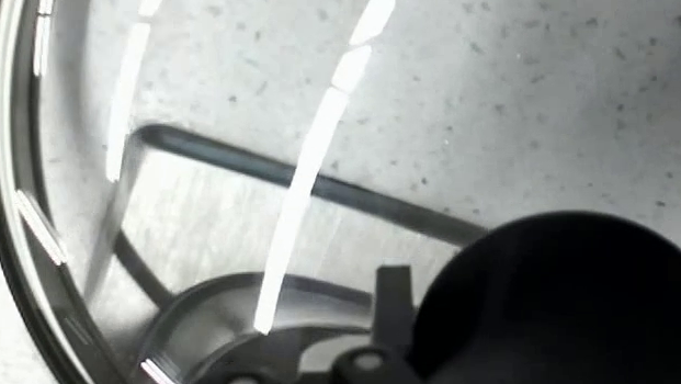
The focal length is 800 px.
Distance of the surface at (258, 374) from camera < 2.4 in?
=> No
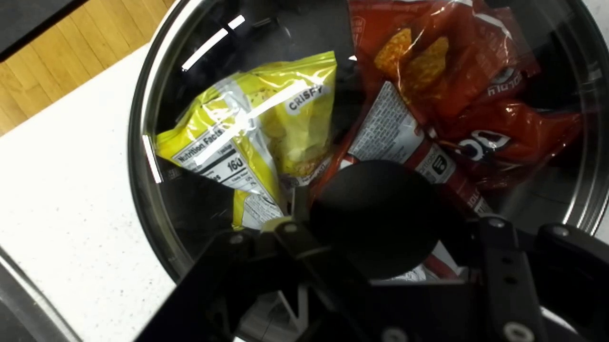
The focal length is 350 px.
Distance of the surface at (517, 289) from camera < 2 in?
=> No
